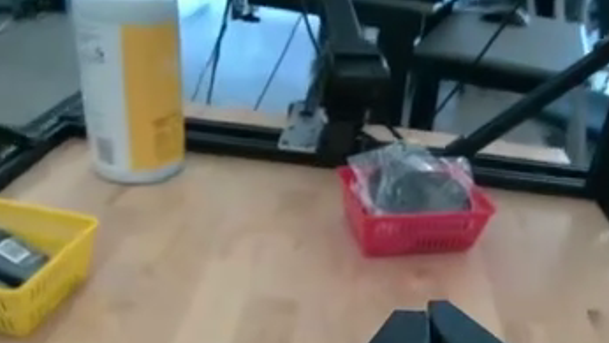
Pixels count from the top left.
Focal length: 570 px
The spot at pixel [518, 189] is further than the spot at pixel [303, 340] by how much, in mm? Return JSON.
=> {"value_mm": 281}
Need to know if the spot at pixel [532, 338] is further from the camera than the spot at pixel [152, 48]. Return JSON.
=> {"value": false}
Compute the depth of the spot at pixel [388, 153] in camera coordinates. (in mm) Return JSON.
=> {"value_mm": 641}
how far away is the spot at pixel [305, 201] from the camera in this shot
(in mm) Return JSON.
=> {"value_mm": 694}
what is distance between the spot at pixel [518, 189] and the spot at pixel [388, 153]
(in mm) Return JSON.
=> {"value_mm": 235}
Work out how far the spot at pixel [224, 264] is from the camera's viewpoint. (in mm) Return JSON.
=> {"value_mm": 569}
